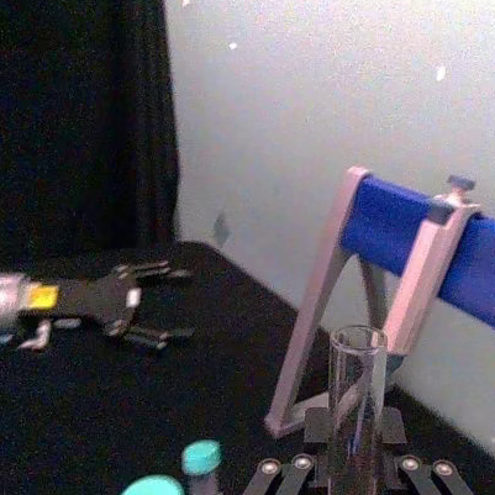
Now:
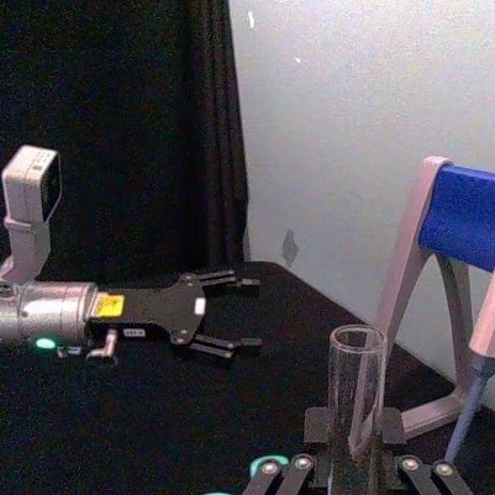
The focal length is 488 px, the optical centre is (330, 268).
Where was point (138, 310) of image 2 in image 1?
[72, 301]
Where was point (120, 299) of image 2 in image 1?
[53, 290]
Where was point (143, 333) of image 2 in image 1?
[76, 324]
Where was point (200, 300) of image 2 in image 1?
[134, 291]
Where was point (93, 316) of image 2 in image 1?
[25, 307]
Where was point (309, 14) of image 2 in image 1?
[243, 1]
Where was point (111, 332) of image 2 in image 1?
[44, 324]
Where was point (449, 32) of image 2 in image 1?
[376, 43]
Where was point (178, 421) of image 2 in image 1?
[111, 406]
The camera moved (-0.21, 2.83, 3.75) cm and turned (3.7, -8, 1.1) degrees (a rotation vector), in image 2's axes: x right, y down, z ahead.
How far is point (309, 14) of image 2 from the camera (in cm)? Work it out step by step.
Same point in image 1: (243, 1)
Lens distortion: small
With the camera's turn undone = (243, 1) rotated by (-3.7, 8, -1.1) degrees = (309, 45)
Disparity in y = 45 - 14 = 31 px
Pixels from centre = 45 - 268 = -223 px
Depth = (focal length × move down - pixels from centre × move ahead) / disparity = (488 × 2.83 - (-223) × 3.75) / 31 = (1381.04 - (-836.25)) / 31 = 2217.29 / 31 = 71.5 cm
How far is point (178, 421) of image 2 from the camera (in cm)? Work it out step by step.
Same point in image 1: (111, 406)
Lens distortion: small
With the camera's turn undone = (111, 406) rotated by (-3.7, 8, -1.1) degrees = (188, 436)
Disparity in y = 436 - 421 = 15 px
Pixels from centre = 436 - 268 = 168 px
Depth = (focal length × move down - pixels from centre × move ahead) / disparity = (488 × 2.83 - 168 × 3.75) / 15 = (1381.04 - 630) / 15 = 751.04 / 15 = 50.1 cm
